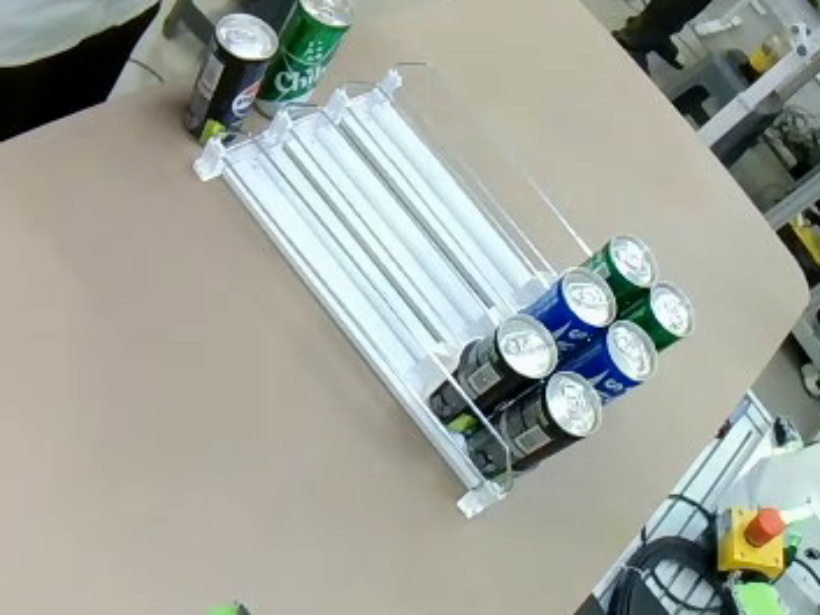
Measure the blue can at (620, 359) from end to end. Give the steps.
Physical span: about 5.7 cm
Edges: (592, 384), (646, 337)
Span in the image = sqrt((646 - 592)^2 + (384 - 337)^2) = 72 px
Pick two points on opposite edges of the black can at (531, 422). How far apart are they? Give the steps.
Physical span: about 4.7 cm
Edges: (518, 400), (551, 453)
Span in the image = sqrt((551 - 518)^2 + (453 - 400)^2) = 62 px
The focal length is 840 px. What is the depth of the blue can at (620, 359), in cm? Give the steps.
Depth = focal length * physical span / span in the image = 840 * 5.7 / 72 = 66.5 cm
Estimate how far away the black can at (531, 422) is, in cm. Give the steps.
Depth = focal length * physical span / span in the image = 840 * 4.7 / 62 = 63.7 cm
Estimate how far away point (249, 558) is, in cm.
58.1
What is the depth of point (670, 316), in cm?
68.3
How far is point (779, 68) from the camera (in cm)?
207.4
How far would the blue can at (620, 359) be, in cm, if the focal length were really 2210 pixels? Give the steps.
Depth = focal length * physical span / span in the image = 2210 * 5.7 / 72 = 175.0 cm
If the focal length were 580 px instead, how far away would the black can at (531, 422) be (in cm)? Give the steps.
Depth = focal length * physical span / span in the image = 580 * 4.7 / 62 = 44.0 cm
